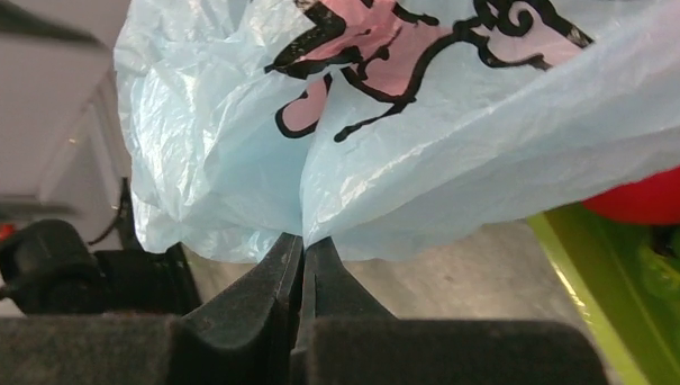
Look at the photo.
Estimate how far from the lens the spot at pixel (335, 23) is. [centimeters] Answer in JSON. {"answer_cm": 12.0}
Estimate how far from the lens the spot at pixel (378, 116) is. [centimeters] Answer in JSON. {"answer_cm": 12.1}
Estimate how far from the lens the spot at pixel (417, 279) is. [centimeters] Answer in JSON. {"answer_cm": 34.3}
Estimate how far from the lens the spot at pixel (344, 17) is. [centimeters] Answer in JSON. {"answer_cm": 12.0}
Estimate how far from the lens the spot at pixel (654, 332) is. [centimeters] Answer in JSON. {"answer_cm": 21.4}
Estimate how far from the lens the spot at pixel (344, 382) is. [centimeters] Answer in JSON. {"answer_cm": 3.1}
